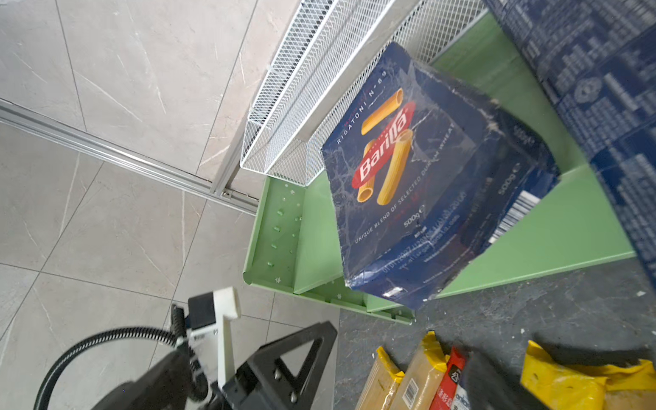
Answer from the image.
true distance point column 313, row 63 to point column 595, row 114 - 0.345 metres
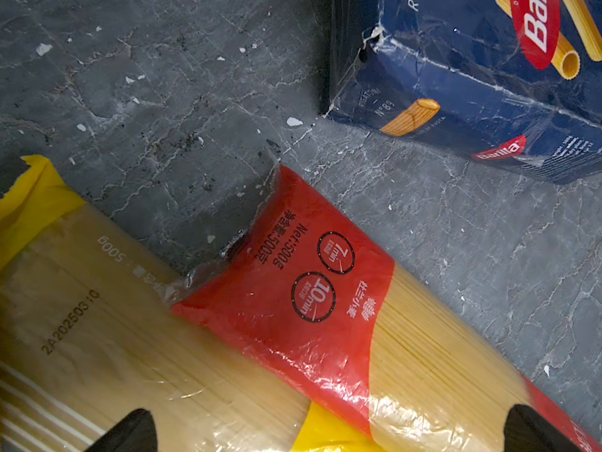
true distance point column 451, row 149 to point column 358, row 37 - 0.094 metres
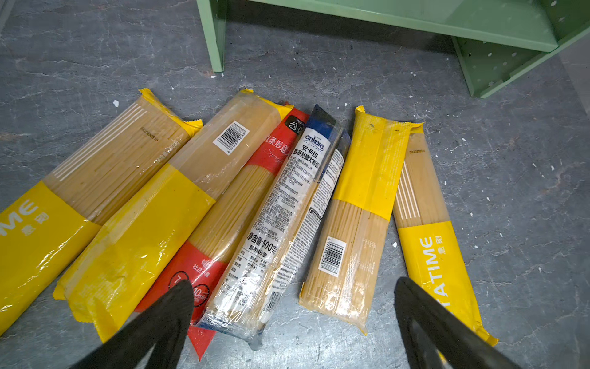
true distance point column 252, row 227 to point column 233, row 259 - 0.035 metres
